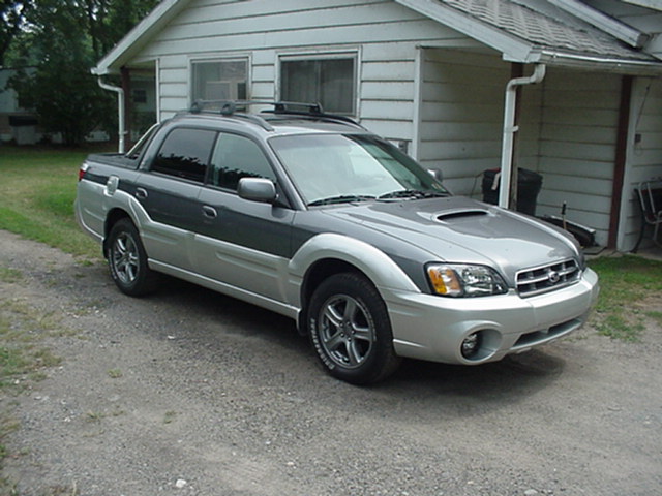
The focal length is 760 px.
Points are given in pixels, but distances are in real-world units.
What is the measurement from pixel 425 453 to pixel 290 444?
28.9 inches

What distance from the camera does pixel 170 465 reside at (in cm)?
388

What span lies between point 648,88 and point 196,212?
636 cm

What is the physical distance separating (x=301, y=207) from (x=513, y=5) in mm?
5720

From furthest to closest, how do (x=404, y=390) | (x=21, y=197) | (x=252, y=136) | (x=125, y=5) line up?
1. (x=125, y=5)
2. (x=21, y=197)
3. (x=252, y=136)
4. (x=404, y=390)

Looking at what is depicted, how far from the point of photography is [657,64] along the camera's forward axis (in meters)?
8.84

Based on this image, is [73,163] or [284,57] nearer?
[284,57]

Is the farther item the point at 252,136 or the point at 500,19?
the point at 500,19

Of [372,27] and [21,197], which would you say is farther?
[21,197]

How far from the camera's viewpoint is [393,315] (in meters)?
4.67

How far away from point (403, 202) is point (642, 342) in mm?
2300

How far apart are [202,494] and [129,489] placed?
0.35m

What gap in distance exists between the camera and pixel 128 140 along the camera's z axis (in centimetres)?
1361

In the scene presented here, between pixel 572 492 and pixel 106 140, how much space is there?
30401 mm

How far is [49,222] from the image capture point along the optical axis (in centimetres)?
1136

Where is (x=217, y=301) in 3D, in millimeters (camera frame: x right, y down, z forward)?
(-1066, 501, 7141)

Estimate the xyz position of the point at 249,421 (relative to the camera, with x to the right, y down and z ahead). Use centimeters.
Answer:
(-47, 101, 443)

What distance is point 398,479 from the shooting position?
12.4 feet

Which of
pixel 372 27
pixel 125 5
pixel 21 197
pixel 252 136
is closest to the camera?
pixel 252 136

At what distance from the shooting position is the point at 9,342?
226 inches

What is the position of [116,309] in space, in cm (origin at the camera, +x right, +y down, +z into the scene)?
(-190, 55, 673)

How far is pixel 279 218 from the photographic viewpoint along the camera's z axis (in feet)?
17.9

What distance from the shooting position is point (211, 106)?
11.9 m
